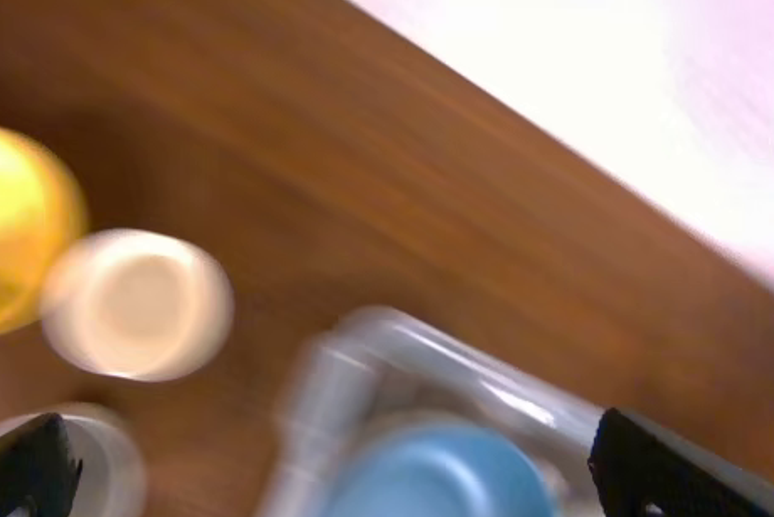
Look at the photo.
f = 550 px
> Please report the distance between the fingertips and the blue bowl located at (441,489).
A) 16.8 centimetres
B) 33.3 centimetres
B) 33.3 centimetres
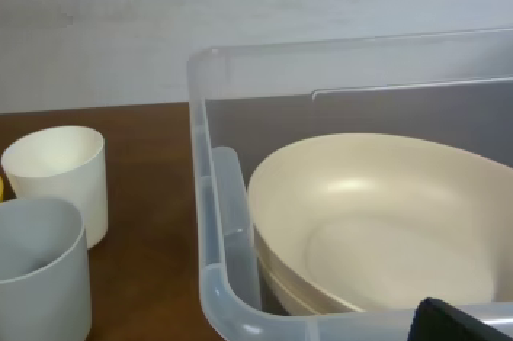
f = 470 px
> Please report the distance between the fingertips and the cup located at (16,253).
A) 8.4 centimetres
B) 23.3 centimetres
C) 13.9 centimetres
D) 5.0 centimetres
B) 23.3 centimetres
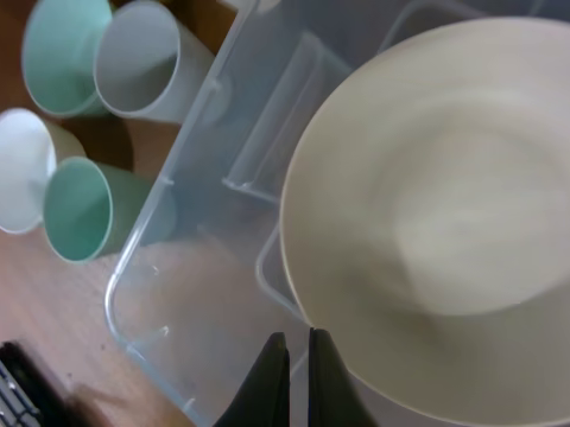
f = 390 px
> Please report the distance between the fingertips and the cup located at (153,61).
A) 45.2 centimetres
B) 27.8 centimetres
B) 27.8 centimetres
